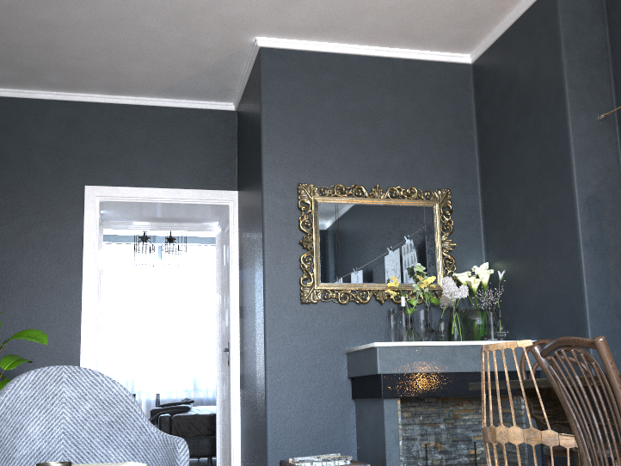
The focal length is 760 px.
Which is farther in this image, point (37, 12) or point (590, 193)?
point (37, 12)

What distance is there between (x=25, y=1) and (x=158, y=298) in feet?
21.3

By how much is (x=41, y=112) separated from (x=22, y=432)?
3.90 meters

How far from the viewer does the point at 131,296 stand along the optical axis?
10044 millimetres

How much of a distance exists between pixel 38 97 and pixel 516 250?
144 inches

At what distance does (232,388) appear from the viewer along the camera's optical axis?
221 inches

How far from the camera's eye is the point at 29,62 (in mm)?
5283

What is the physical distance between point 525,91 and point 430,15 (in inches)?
29.9

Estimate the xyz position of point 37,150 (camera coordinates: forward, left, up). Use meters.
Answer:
(5.68, 2.02, 0.61)

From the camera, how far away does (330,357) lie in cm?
469

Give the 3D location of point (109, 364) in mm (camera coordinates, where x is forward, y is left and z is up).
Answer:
(9826, 2595, -1707)

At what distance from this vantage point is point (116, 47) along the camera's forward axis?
5.10 meters

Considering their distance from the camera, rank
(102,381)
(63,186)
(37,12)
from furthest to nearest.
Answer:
1. (63,186)
2. (37,12)
3. (102,381)

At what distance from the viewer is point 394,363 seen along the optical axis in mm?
4148

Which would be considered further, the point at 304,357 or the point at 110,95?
the point at 110,95

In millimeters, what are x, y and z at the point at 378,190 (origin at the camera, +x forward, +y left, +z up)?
(4957, -444, 275)

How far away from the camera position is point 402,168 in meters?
5.08

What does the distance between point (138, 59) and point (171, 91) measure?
570 millimetres

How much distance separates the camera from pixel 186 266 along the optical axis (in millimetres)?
10284

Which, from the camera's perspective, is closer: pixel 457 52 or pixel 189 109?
pixel 457 52

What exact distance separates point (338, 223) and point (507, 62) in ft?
4.86

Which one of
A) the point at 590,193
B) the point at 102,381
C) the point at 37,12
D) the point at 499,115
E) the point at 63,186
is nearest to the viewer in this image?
the point at 102,381

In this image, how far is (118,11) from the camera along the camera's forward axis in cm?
464
